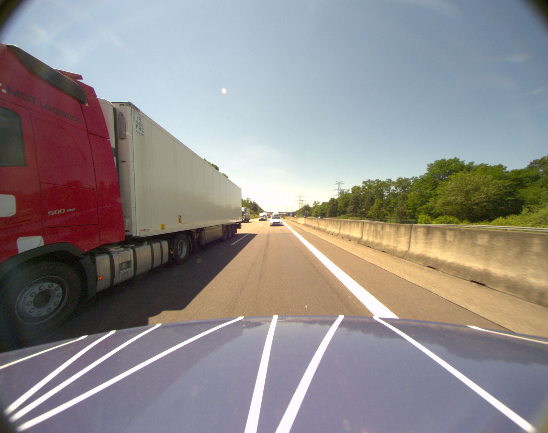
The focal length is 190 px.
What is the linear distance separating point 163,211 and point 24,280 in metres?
3.10

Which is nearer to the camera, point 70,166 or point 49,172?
point 49,172

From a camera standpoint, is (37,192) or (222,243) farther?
(222,243)

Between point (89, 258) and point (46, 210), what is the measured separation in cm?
96

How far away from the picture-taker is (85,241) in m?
3.23

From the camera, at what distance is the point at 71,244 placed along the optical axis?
301 centimetres

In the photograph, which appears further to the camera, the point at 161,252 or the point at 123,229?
the point at 161,252

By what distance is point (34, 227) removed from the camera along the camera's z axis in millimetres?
2567

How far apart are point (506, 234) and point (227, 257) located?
2764 centimetres

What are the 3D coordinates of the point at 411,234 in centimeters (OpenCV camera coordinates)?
(453, 60, 635)

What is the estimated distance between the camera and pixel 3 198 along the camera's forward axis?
2.30 m

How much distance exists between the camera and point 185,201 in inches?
259

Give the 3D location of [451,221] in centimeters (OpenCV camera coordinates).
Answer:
(3002, 93, 3271)

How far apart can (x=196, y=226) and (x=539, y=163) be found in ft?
379

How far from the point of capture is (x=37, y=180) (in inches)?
108

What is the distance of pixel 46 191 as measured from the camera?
2729 mm

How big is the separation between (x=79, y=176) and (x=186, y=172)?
12.1 feet

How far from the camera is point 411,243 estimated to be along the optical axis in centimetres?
629

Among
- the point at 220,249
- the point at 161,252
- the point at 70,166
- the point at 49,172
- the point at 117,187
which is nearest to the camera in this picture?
the point at 49,172

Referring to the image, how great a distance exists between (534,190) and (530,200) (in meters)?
3.09

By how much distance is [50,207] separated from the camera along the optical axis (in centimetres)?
275

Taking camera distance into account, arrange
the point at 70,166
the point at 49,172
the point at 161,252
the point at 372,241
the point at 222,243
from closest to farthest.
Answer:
the point at 49,172
the point at 70,166
the point at 161,252
the point at 372,241
the point at 222,243

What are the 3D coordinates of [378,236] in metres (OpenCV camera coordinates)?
(4.50, 0.86, 8.32)
